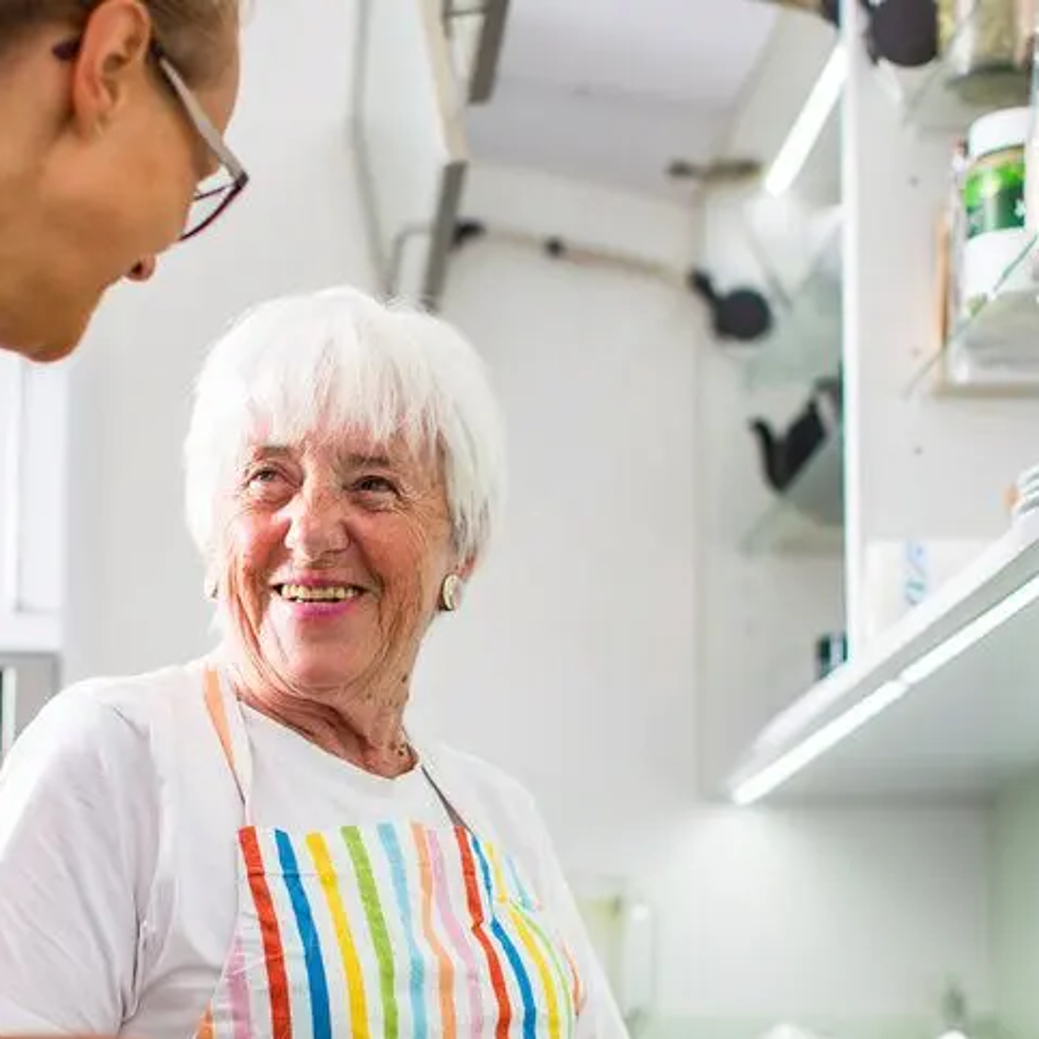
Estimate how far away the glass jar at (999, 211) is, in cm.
200.0
